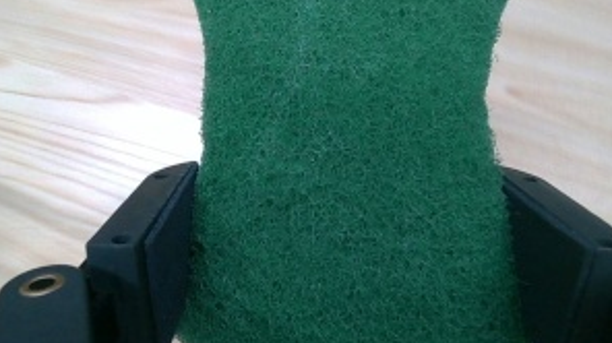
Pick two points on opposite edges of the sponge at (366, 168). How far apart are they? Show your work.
True size ≈ 5.8 cm
Opposite edges: (201, 168), (497, 168)
Size in the image = 497 − 201 = 296 px
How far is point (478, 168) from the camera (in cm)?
8.3
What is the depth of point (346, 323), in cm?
7.8
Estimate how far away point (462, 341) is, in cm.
7.9
